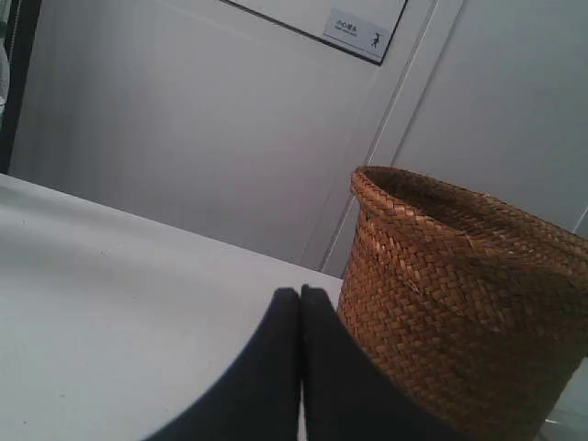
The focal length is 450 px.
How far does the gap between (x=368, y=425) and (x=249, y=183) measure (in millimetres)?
1015

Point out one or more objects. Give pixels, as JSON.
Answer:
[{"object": "basket", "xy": [459, 303]}]

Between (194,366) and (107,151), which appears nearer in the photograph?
(194,366)

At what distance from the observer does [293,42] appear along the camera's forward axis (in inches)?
39.17

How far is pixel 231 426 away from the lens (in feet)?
0.202

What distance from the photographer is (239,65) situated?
3.273ft

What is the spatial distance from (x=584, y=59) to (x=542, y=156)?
0.232m

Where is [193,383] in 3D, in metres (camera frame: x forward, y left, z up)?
(0.410, 0.089, -0.165)

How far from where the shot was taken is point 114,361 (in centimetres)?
39.9

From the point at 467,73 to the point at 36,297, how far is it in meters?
0.950

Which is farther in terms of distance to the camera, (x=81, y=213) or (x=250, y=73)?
(x=250, y=73)

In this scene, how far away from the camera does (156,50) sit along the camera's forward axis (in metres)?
0.975

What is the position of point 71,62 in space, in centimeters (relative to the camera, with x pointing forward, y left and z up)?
(96.6, 46.8, 29.2)

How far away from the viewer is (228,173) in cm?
106.0

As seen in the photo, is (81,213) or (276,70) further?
(276,70)

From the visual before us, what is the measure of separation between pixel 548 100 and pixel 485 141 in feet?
0.544

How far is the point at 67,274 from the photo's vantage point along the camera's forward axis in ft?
1.652

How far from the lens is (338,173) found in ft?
3.517
